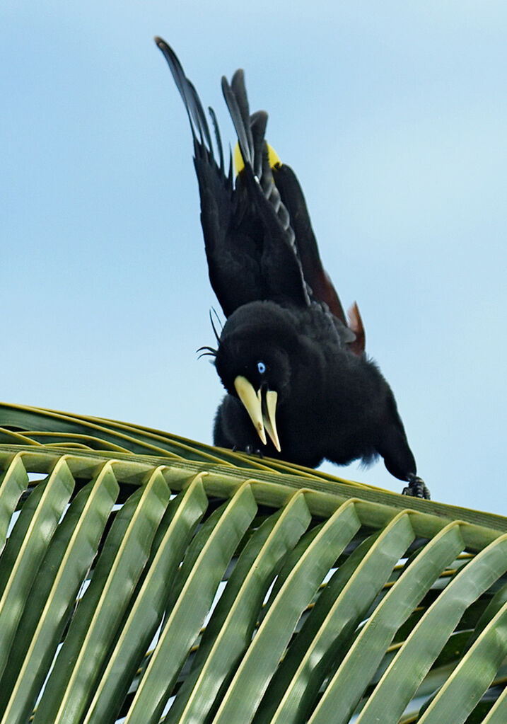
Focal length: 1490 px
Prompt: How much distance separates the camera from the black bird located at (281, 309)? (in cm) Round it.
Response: Somewhere near 87 cm.

